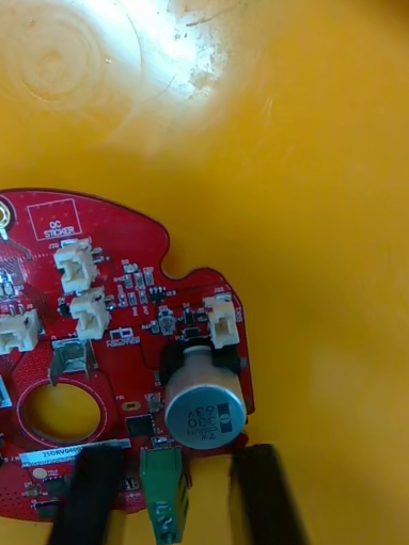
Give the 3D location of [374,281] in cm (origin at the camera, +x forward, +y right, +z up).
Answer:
(10.3, 4.1, -0.2)

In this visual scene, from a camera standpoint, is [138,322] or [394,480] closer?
[138,322]

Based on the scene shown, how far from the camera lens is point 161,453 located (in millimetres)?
104

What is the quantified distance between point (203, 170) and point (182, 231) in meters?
0.015

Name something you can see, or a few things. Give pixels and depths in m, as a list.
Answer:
- round red circuit board (93, 282): 0.085 m
- green block (163, 495): 0.095 m

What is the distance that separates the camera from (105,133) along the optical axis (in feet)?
0.300

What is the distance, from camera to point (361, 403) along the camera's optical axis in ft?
0.363

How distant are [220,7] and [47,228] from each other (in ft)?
0.194

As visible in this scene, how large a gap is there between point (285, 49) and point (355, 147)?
26 millimetres

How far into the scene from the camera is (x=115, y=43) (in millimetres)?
87

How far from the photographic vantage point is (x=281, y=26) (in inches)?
3.49

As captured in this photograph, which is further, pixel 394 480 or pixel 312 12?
pixel 394 480

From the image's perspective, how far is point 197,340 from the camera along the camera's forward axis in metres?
0.092

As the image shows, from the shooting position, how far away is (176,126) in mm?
92

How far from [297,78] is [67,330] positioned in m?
0.074

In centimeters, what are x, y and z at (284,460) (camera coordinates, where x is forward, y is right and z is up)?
(11.4, 2.1, -5.0)

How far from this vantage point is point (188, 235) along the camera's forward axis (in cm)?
9.8
